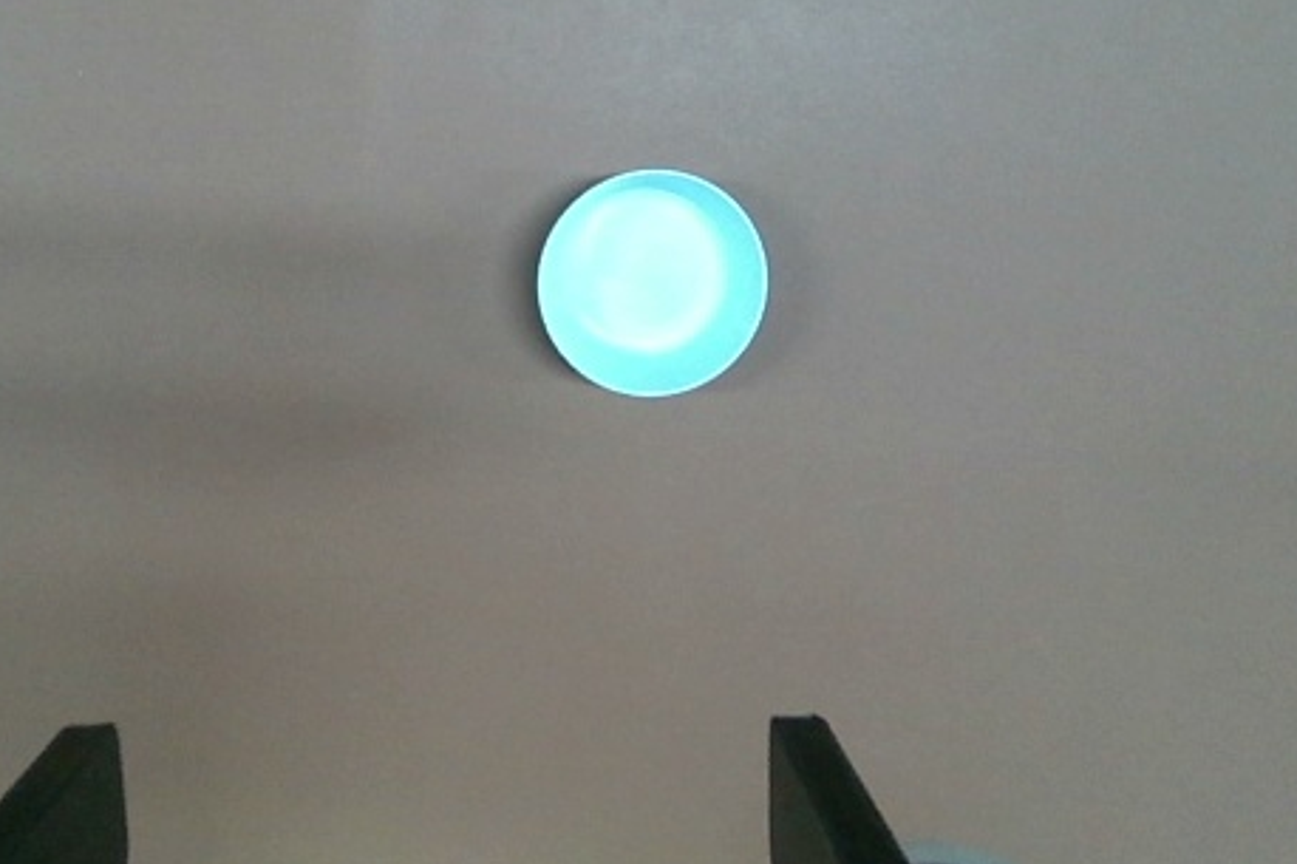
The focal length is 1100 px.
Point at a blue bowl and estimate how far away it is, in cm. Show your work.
Pixel: (655, 279)
Endpoints: (539, 283), (766, 283)
Span in pixels = 766 - 539 = 227 px
True span ≈ 12.1 cm
Depth = focal length × true span / span in pixels = 1100 × 12.1 / 227 = 58.6 cm
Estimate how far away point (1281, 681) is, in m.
0.661
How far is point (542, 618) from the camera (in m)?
0.656
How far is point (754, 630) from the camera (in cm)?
65.6
